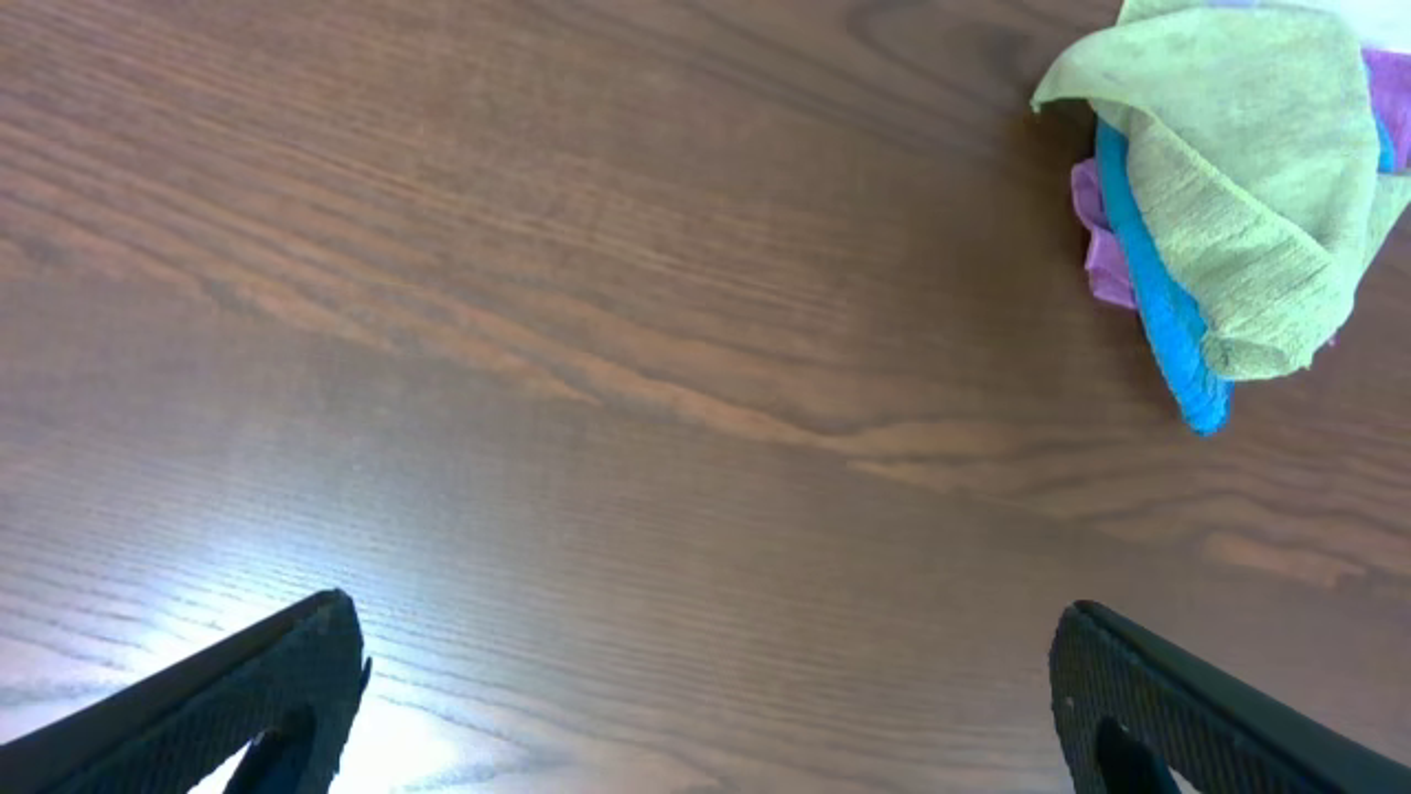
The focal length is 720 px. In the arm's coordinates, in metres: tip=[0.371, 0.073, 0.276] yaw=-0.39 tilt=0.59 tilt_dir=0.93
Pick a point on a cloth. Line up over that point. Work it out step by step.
Cloth: at (1271, 208)
Going straight down, the gripper lands at: (612, 533)
Gap right in the image ≈ 0.332 m
Gap up in the image ≈ 0.169 m
Image right, in the arm's axes = (cos(yaw), sin(yaw)) = (cos(-0.39), sin(-0.39)) = (0.925, -0.380)
Image up, in the arm's axes = (-sin(yaw), cos(yaw)) = (0.380, 0.925)
Move = gap right · image right + gap up · image up = 0.332 · (0.925, -0.380) + 0.169 · (0.380, 0.925) = (0.371, 0.030) m
Goal = tip + move = (0.371, 0.073) + (0.371, 0.030) = (0.742, 0.103) m
Distance to move = √(0.371² + 0.030²) = 0.372 m
Lined up before moving (within 0.02 m)? 0.372 ≥ 0.02, so no
